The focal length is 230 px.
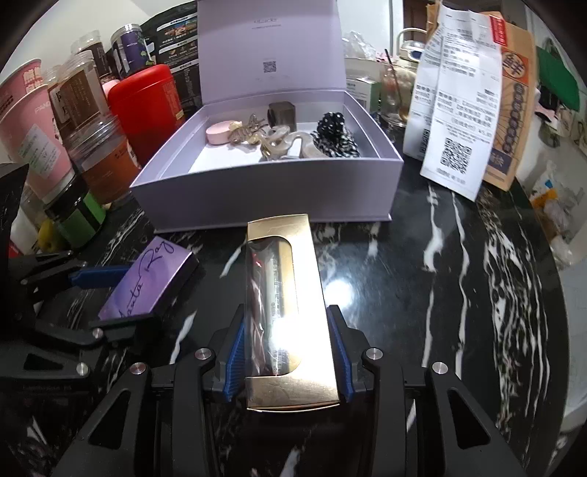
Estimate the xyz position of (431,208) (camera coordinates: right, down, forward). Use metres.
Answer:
(0.137, -0.040, 0.185)

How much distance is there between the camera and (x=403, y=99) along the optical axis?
0.30 metres

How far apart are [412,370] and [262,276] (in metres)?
0.08

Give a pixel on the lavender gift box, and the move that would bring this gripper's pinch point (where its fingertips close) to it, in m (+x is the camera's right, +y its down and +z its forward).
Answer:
[264,206], offset (-0.020, -0.071, 0.042)

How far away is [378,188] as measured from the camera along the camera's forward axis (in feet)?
0.51

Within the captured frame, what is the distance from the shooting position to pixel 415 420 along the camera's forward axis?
8.7 cm

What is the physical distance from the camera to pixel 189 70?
0.25 m

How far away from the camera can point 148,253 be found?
160 mm

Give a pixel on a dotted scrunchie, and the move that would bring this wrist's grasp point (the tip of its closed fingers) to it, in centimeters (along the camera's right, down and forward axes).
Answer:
[336, 136], offset (4.9, -15.7, 8.4)

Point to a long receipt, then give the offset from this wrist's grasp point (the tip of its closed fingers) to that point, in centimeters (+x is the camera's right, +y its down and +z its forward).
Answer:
(459,110), offset (18.3, -18.8, 2.7)

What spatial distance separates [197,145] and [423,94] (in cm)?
29.6

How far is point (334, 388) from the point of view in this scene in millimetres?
73

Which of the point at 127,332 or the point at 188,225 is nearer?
the point at 127,332

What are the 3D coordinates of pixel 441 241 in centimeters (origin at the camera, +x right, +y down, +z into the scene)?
(13.0, -0.8, 16.1)

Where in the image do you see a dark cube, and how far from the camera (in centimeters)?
[281,112], 25.2 centimeters

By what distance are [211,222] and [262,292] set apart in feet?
0.36

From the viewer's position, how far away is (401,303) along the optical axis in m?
0.13

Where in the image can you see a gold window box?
[286, 279]

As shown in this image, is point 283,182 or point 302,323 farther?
point 283,182

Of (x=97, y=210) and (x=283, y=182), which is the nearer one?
(x=283, y=182)

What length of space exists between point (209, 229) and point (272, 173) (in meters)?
0.08

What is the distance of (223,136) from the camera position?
0.912 ft
